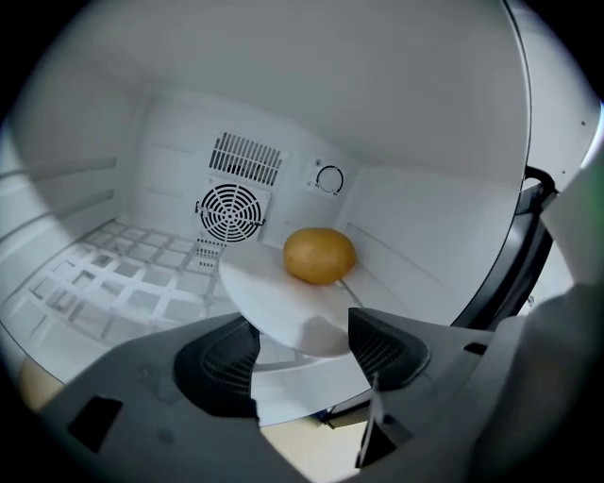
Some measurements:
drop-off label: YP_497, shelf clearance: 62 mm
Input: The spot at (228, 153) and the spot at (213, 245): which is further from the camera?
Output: spot at (213, 245)
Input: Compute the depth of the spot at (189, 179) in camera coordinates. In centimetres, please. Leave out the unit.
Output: 13.8
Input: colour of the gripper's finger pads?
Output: Black
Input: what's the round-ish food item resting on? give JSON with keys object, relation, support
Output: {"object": "potato-like item", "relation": "on", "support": "white plate"}
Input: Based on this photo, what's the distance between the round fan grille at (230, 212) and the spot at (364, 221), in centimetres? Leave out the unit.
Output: 17.7
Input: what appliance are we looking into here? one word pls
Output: Fridge
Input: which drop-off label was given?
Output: The drop-off label is YP_497.
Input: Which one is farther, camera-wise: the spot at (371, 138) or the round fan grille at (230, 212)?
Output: round fan grille at (230, 212)
